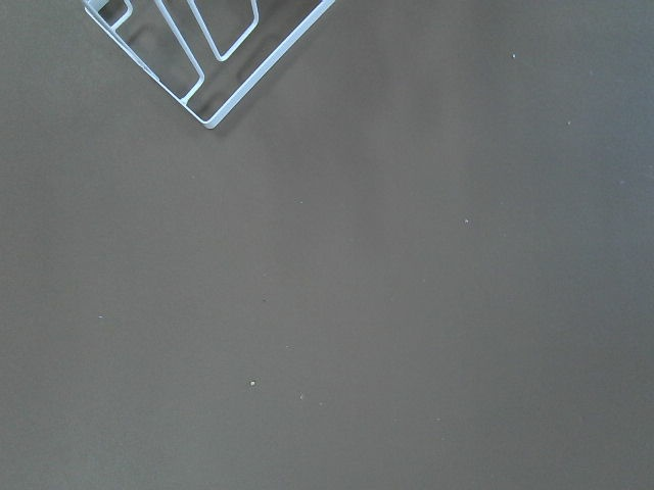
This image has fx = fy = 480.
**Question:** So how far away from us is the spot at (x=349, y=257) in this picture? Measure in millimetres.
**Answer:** Around 361 millimetres.

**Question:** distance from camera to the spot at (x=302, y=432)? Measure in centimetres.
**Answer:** 35.7 centimetres or so.

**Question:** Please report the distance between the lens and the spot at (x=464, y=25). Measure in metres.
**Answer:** 0.366 metres, roughly.

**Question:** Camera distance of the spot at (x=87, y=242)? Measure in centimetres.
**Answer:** Around 36.3 centimetres.

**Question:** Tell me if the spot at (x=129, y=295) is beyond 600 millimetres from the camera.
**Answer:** no

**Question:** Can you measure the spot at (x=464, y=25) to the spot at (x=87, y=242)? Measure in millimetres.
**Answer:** roughly 334 millimetres

